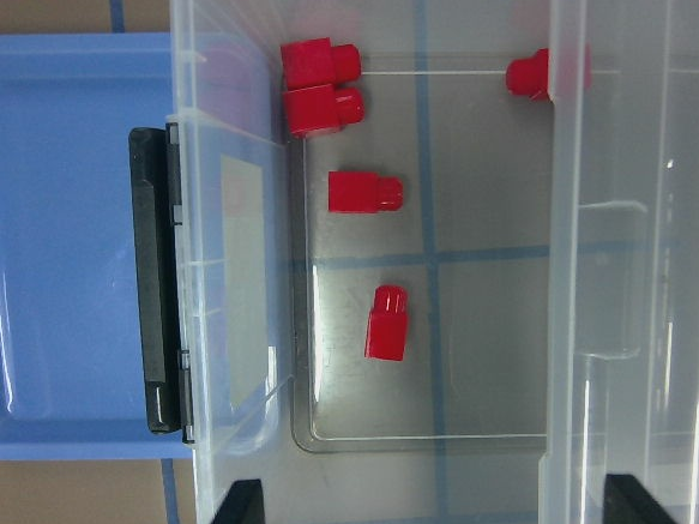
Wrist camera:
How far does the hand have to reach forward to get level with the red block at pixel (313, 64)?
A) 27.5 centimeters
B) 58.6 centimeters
A)
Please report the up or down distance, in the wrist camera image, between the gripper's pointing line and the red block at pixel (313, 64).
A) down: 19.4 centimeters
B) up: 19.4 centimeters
B)
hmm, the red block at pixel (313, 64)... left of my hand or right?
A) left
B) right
A)
